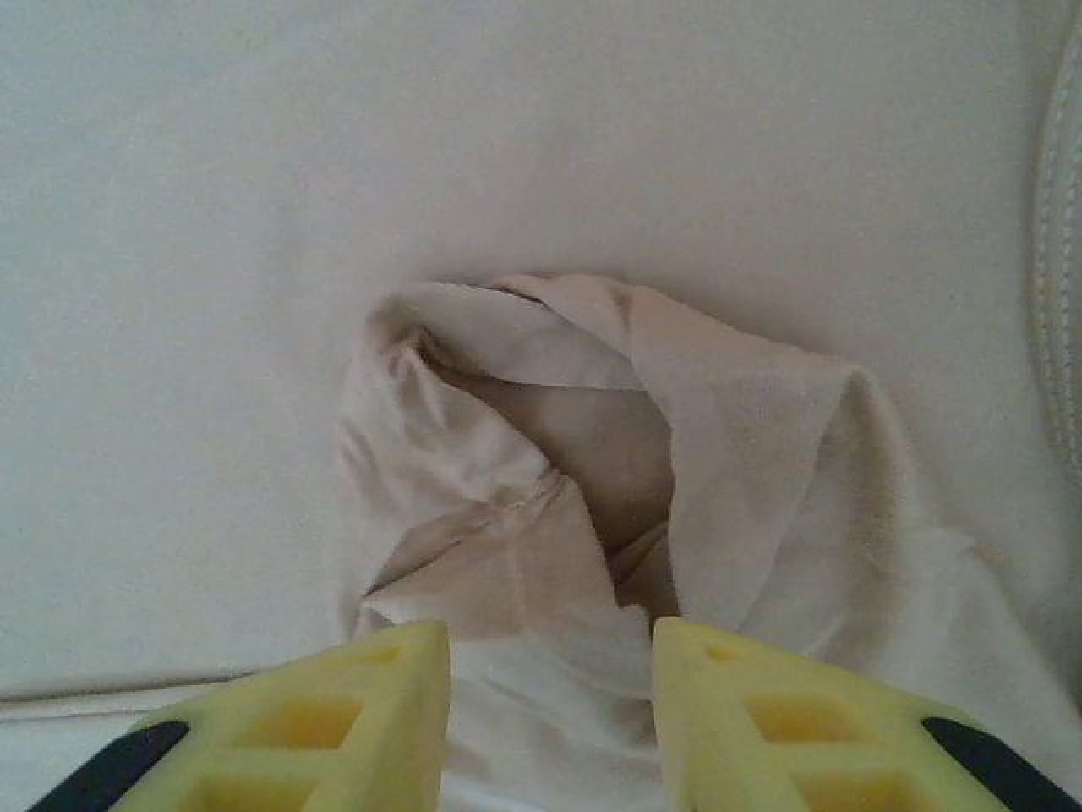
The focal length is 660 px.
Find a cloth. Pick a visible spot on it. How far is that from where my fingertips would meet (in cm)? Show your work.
Where the fingertips would meet: pixel (550, 649), depth ≈ 9.3 cm
Cloth: pixel (798, 537), depth ≈ 12.2 cm
Ahead = object depth − fingertip depth = 12.2 − 9.3 = 2.9 cm
Right of the fingertips ≈ 4.6 cm
Down from the fingertips ≈ -1.0 cm
Straight-line distance = √(ahead² + right² + down²) = √(2.9² + 4.6² + (-1.0)²) = 5.5 cm
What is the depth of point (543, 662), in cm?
11.2
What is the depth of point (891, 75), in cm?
10.8
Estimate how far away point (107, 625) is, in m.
0.184
